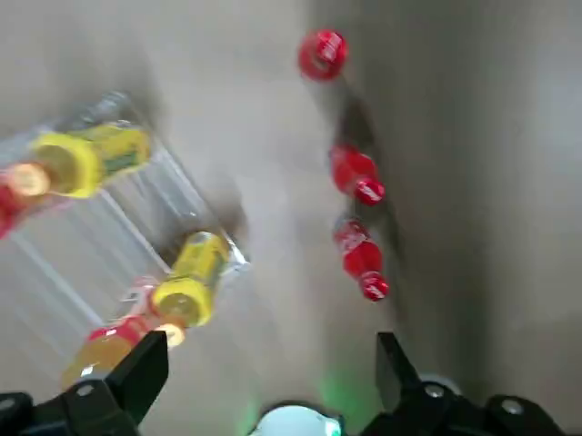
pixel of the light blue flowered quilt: no light blue flowered quilt in this image
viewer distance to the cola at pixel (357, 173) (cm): 37
